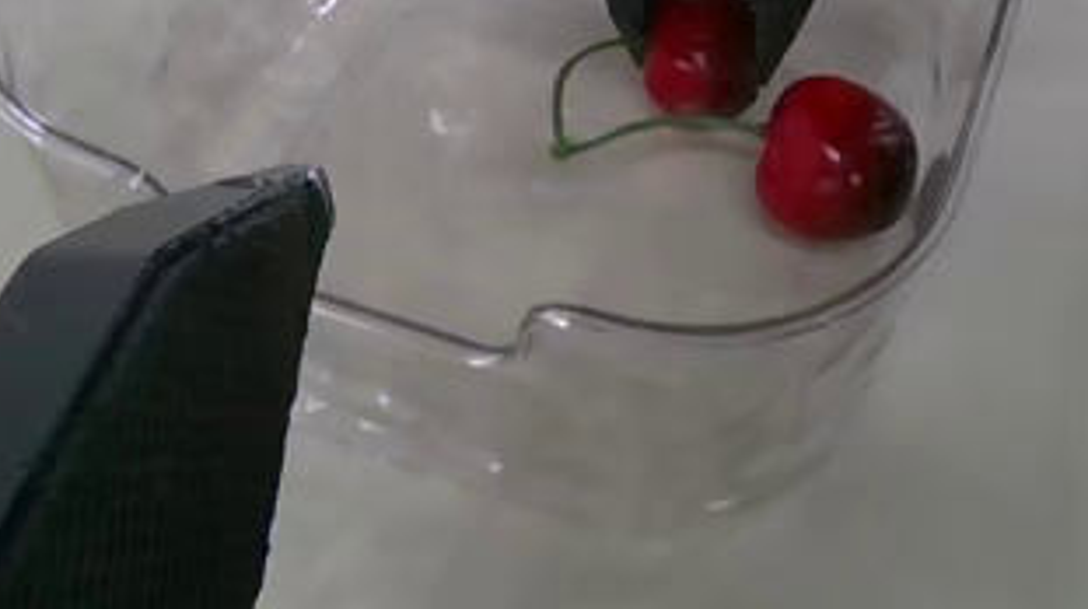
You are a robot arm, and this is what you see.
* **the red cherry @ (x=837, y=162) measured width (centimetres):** 2.9
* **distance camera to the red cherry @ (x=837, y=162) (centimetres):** 25.2
